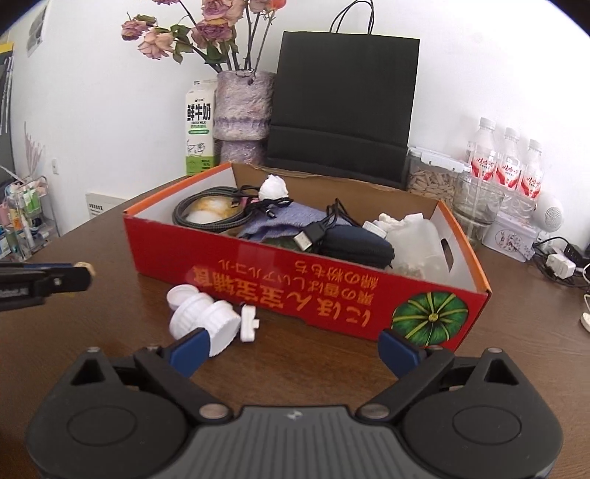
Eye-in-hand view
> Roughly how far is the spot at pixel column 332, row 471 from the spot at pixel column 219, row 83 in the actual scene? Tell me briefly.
roughly 59.3 centimeters
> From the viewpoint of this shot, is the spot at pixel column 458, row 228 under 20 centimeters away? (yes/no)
no
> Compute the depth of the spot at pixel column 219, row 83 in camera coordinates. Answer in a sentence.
It's roughly 44.3 centimeters from the lens.
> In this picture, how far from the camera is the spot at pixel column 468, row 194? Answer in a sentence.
The camera is 36.7 centimeters from the spot at pixel column 468, row 194.
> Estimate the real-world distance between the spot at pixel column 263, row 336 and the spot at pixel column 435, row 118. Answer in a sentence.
They're about 52.4 centimeters apart.
